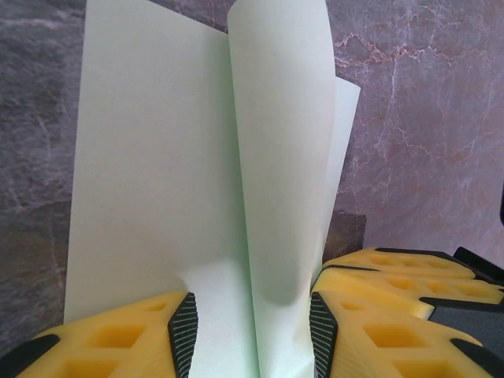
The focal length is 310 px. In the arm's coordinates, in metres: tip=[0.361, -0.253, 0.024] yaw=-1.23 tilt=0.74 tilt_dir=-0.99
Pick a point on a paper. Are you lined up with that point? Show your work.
Paper: pixel (158, 226)
Spot straight below the gripper: (227, 286)
Gap right in the image ≈ -0.022 m
Gap up in the image ≈ 0.029 m
Image right, in the arm's axes = (cos(yaw), sin(yaw)) = (cos(-1.23), sin(-1.23)) = (0.334, -0.942)
Image up, in the arm's axes = (-sin(yaw), cos(yaw)) = (0.942, 0.334)
Move = gap right × image right + gap up × image up = -0.022 × (0.334, -0.942) + 0.029 × (0.942, 0.334) = (0.020, 0.030) m
Goal = tip + move = (0.361, -0.253) + (0.020, 0.030) = (0.381, -0.223) m
Length of the move = √(0.020² + 0.030²) = 0.036 m
Lined up (within 0.02 m)? 0.036 ≥ 0.02, so no
